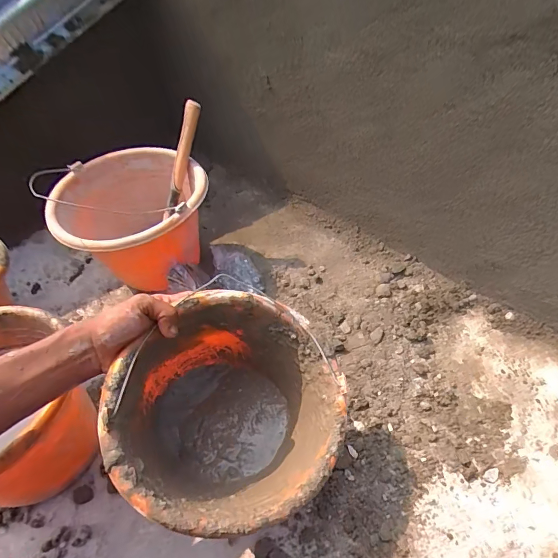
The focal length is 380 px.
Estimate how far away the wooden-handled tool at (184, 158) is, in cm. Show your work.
Opposite edges: (193, 100), (172, 214)
True span parallel to the image plane ≈ 20.5 cm
Span in the image = √((193 - 172)² + (214 - 100)²) = 116 px
Depth = focal length · true span / span in the image = 380 · 20.5 / 116 = 67.2 cm
